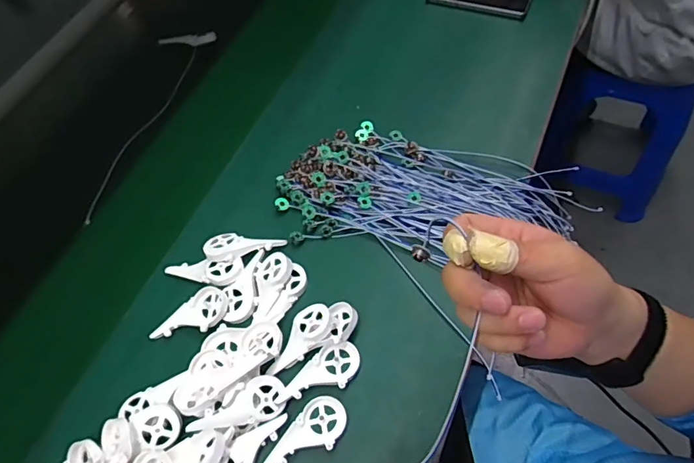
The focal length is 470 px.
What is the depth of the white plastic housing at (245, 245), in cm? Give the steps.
Endpoints: (206, 258), (286, 240)
Actual size: about 10.0 cm
Size in the image = sqrt((286 - 206)^2 + (258 - 240)^2) = 82 px
Depth = focal length * actual size / size in the image = 470 * 10.0 / 82 = 57.3 cm
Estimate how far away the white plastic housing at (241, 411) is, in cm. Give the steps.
Endpoints: (190, 432), (269, 375)
Actual size: about 9.5 cm
Size in the image = sqrt((269 - 190)^2 + (432 - 375)^2) = 97 px
Depth = focal length * actual size / size in the image = 470 * 9.5 / 97 = 46.0 cm
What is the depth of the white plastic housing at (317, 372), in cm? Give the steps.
Endpoints: (277, 403), (341, 342)
Actual size: about 9.2 cm
Size in the image = sqrt((341 - 277)^2 + (403 - 342)^2) = 88 px
Depth = focal length * actual size / size in the image = 470 * 9.2 / 88 = 49.1 cm
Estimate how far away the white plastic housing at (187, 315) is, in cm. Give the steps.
Endpoints: (151, 338), (214, 286)
Actual size: about 9.2 cm
Size in the image = sqrt((214 - 151)^2 + (338 - 286)^2) = 82 px
Depth = focal length * actual size / size in the image = 470 * 9.2 / 82 = 52.7 cm
